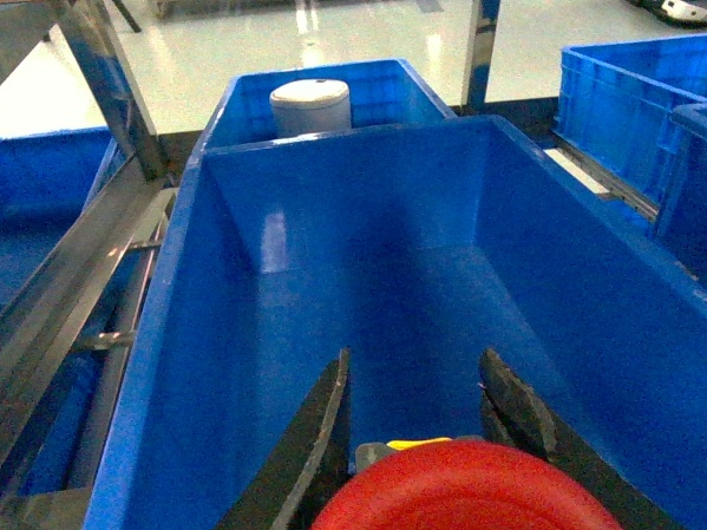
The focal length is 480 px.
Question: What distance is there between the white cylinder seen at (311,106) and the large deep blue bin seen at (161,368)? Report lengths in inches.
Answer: 25.4 inches

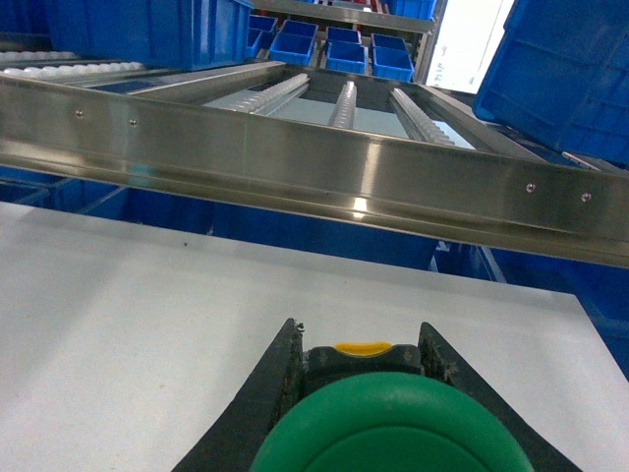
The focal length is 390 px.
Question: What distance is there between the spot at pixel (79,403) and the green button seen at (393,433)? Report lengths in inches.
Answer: 13.5 inches

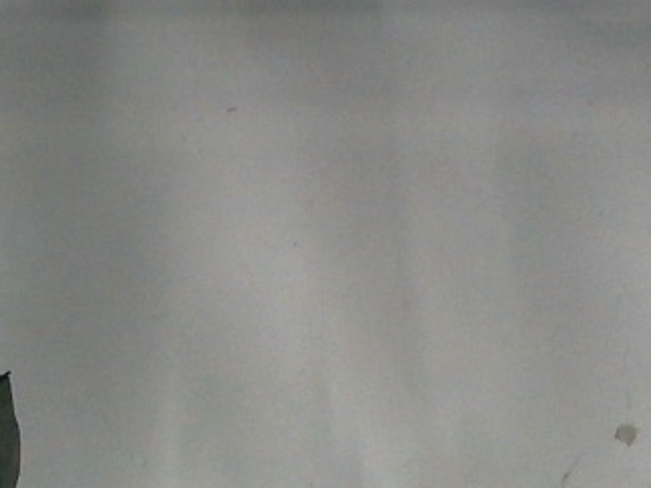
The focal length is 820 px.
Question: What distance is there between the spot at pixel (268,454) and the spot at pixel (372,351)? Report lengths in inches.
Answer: 1.5 inches

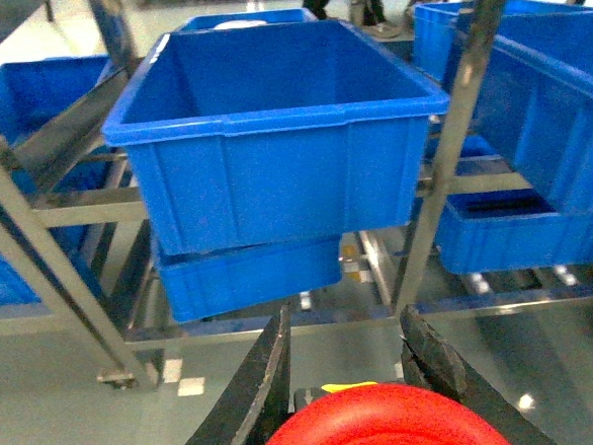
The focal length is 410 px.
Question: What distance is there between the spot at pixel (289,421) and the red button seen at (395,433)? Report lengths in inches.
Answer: 1.1 inches

